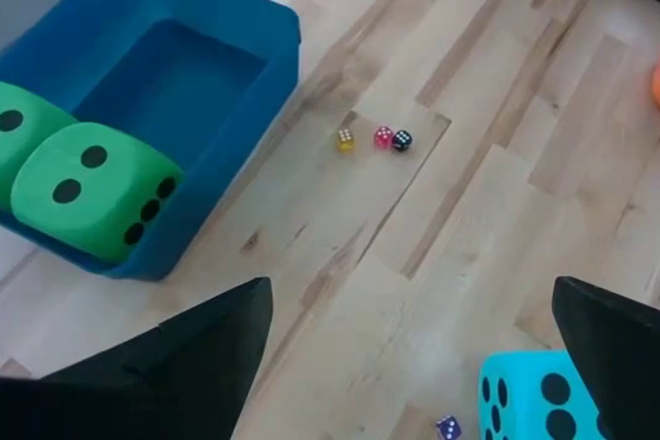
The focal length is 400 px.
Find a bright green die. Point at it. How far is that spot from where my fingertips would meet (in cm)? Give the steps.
Where the fingertips would meet: pixel (416, 291), depth ~ 11.0 cm
Bright green die: pixel (95, 183), depth ~ 25.5 cm
Ahead = object depth - fingertip depth = 25.5 - 11.0 = 14.5 cm
Right of the fingertips ~ -19.3 cm
Down from the fingertips ~ -4.4 cm
Straight-line distance = sqrt(ahead**2 + right**2 + down**2) = sqrt(14.5**2 + (-19.3)**2 + (-4.4)**2) = 24.5 cm
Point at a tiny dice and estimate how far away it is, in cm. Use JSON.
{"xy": [382, 138], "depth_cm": 36.2}
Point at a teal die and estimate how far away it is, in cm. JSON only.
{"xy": [538, 407], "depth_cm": 22.2}
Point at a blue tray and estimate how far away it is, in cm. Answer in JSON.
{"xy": [171, 68], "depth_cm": 38.6}
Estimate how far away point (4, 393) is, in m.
0.038
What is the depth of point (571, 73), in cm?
41.3
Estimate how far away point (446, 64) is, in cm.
40.7
